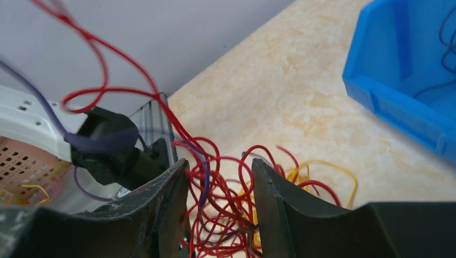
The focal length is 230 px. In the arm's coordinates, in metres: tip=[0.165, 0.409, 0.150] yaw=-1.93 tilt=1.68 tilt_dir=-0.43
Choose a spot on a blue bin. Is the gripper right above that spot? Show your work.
Blue bin: at (399, 75)
Where the gripper would land: (293, 239)
Offset right in the image ≈ 0.167 m
Offset up in the image ≈ 0.139 m
Image right, in the arm's axes = (cos(yaw), sin(yaw)) = (cos(-1.93), sin(-1.93)) = (-0.352, -0.936)
Image up, in the arm's axes = (-sin(yaw), cos(yaw)) = (0.936, -0.352)
Move = offset right * image right + offset up * image up = 0.167 * (-0.352, -0.936) + 0.139 * (0.936, -0.352) = (0.071, -0.205) m
Goal = tip + move = (0.165, 0.409) + (0.071, -0.205) = (0.236, 0.204) m
Length of the move = sqrt(0.071^2 + (-0.205)^2) = 0.217 m
Lined up (within 0.02 m)? 0.217 >= 0.02, so no
